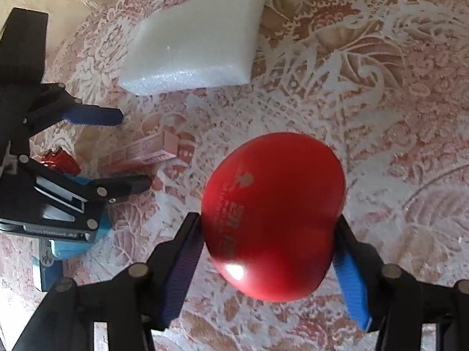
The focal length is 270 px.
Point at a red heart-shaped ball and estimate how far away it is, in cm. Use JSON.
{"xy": [275, 216], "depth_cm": 8.8}
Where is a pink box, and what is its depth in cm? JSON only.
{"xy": [148, 150], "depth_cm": 18.4}
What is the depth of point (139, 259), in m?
0.184
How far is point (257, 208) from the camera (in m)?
0.089
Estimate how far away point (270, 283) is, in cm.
9.0
